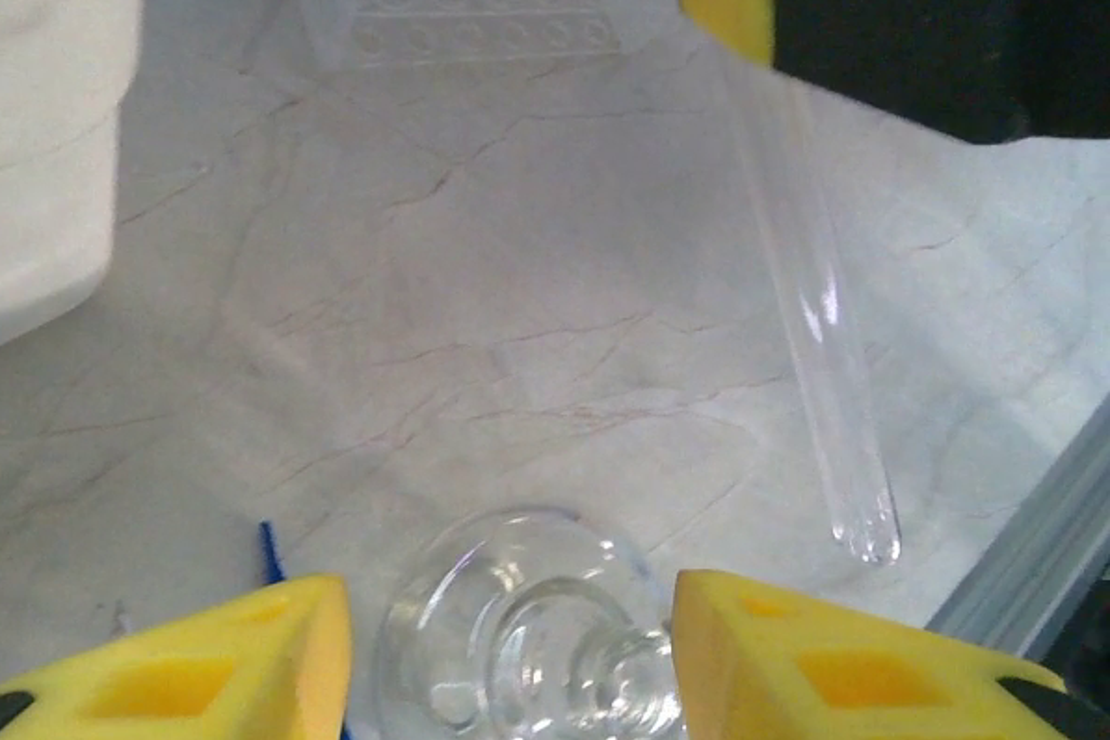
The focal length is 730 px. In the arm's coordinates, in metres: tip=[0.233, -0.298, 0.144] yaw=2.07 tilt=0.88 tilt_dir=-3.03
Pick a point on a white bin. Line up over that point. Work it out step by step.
White bin: at (13, 108)
Spot straight below the gripper: (319, 599)
Error right in the picture ~ -0.065 m
Error up in the picture ~ 0.058 m
Picture right, in the arm's axes = (cos(yaw), sin(yaw)) = (cos(2.07), sin(2.07)) = (-0.479, 0.878)
Picture up, in the arm's axes = (-sin(yaw), cos(yaw)) = (-0.878, -0.479)
Move = error right * picture right + error up * picture up = -0.065 * (-0.479, 0.878) + 0.058 * (-0.878, -0.479) = (-0.020, -0.085) m
Target = tip + move = (0.233, -0.298) + (-0.020, -0.085) = (0.213, -0.383) m
Distance to move = sqrt((-0.020)**2 + (-0.085)**2) = 0.087 m
Lined up to begin with (within 0.02 m)? 0.087 >= 0.02, so no
